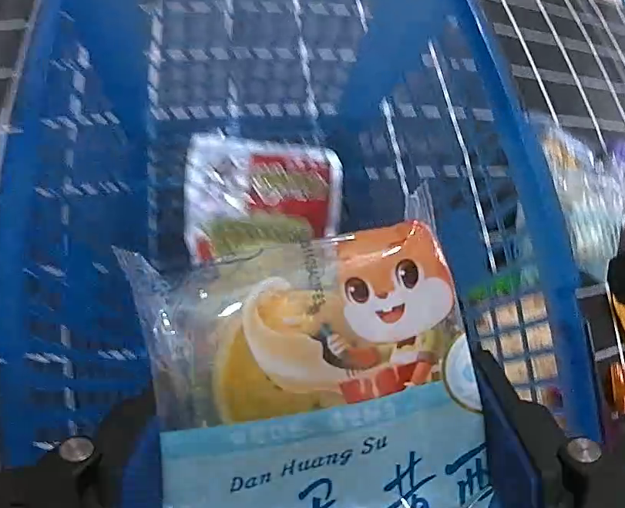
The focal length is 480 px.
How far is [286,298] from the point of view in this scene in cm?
10.1

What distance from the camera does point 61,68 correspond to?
0.461ft

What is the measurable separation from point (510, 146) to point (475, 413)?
0.107 meters

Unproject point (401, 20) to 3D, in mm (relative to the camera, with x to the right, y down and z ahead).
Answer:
(42, -111, 204)

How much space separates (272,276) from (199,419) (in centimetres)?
3.5

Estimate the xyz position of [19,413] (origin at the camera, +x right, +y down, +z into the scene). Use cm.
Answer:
(-7.6, 4.2, 10.1)

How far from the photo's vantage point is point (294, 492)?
0.292 ft

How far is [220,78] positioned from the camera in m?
0.248

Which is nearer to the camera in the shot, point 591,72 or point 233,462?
point 233,462

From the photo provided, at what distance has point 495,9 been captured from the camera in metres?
0.369

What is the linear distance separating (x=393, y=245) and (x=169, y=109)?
0.647ft

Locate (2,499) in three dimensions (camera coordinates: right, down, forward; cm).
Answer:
(-5.7, 4.6, 6.4)

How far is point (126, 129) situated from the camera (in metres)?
0.234

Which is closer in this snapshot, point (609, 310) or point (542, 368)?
point (542, 368)

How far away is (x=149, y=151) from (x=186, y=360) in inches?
7.64

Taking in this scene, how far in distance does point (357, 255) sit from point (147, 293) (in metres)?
0.049

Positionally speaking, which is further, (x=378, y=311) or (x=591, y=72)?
(x=591, y=72)

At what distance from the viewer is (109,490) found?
0.232 ft

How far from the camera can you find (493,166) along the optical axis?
0.568 ft

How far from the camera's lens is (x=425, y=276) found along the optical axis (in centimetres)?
10.6

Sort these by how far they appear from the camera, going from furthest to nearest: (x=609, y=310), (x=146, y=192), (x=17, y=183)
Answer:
(x=609, y=310) → (x=146, y=192) → (x=17, y=183)

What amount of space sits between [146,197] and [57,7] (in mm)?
131

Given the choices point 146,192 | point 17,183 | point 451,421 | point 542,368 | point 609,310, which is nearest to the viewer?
point 451,421
